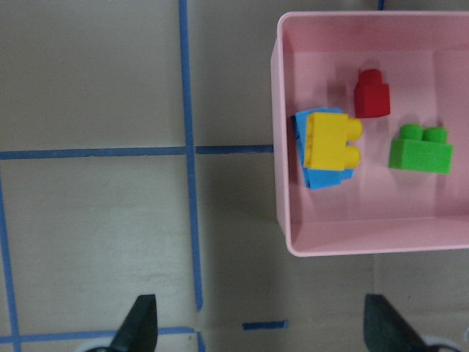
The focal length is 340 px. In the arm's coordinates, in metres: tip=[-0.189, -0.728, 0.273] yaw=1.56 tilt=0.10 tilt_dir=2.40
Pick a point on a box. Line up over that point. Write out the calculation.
Box: pixel (282, 183)
Where the gripper would land: (233, 213)
Error right in the image: about 0.048 m
Error up in the image: about 0.042 m
Image right, in the arm's axes = (cos(yaw), sin(yaw)) = (cos(1.56), sin(1.56)) = (0.011, 1.000)
Image up, in the arm's axes = (-sin(yaw), cos(yaw)) = (-1.000, 0.011)
Move = error right * image right + error up * image up = 0.048 * (0.011, 1.000) + 0.042 * (-1.000, 0.011) = (-0.041, 0.048) m
New position = tip + move = (-0.189, -0.728) + (-0.041, 0.048) = (-0.230, -0.680) m
Distance to move = sqrt((-0.041)^2 + 0.048^2) = 0.063 m
Lined up before the move (within 0.02 m)? 0.063 >= 0.02, so no
